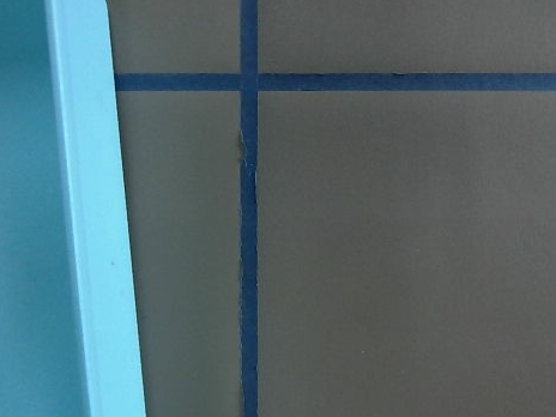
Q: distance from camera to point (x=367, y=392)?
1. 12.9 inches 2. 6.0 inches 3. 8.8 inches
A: 1.
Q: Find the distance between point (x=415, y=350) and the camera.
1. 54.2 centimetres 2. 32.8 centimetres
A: 2.
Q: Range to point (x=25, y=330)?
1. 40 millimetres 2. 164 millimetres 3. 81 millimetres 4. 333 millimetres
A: 4.
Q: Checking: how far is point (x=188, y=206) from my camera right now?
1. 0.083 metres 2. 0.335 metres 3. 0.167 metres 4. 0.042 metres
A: 2.
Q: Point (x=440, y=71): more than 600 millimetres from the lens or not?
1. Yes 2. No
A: 2.
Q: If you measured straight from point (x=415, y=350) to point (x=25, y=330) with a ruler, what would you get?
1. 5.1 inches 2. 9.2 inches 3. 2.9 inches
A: 2.
